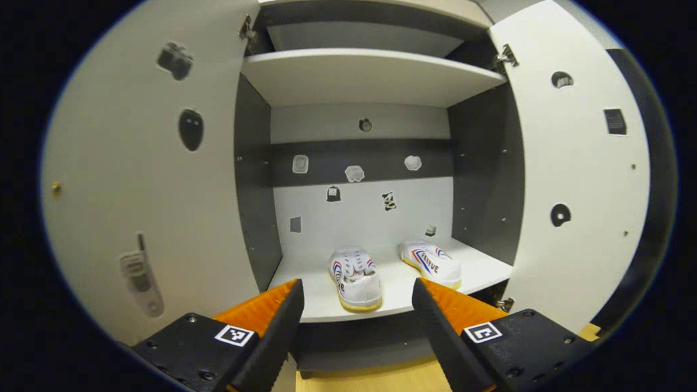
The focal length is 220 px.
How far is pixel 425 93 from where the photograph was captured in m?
0.451

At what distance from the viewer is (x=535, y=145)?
252 millimetres

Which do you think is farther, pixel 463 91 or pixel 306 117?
pixel 306 117

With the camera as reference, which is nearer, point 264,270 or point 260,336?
point 260,336

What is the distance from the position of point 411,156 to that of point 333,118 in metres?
0.245

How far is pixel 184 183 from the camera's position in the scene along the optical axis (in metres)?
0.137

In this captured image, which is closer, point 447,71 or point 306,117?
point 447,71

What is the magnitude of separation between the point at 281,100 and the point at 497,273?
0.668m

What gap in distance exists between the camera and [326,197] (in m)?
0.564

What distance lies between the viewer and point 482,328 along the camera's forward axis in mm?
62

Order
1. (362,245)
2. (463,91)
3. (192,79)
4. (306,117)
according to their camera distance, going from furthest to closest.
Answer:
1. (362,245)
2. (306,117)
3. (463,91)
4. (192,79)

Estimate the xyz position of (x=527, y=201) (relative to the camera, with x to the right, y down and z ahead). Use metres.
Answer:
(0.326, 0.015, 0.289)

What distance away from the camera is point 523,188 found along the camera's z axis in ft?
0.985

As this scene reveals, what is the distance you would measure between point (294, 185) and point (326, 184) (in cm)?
8.3

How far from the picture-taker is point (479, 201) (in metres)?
0.458

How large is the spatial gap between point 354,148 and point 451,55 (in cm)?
43.0

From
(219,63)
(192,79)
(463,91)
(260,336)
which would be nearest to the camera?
(260,336)

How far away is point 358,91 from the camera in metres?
0.445

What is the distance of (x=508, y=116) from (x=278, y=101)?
53.0 cm

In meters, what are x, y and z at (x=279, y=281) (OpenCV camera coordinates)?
(-0.143, 0.202, 0.397)

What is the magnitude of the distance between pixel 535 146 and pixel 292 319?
1.394 feet

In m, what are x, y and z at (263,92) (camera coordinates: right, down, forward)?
(-0.195, -0.262, 0.402)

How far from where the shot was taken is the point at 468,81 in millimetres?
340
